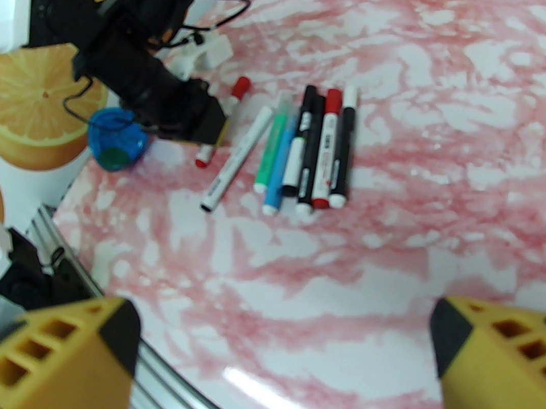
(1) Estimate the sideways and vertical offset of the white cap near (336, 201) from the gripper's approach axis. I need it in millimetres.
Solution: right 45; down 92
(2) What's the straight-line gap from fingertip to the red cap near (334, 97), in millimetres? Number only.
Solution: 315
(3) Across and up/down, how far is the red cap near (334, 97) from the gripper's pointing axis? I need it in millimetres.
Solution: right 52; down 28
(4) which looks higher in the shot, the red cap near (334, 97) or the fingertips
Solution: the red cap near (334, 97)
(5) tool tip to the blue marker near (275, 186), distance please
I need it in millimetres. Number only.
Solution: 255
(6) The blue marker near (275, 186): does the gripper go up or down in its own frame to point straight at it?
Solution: down
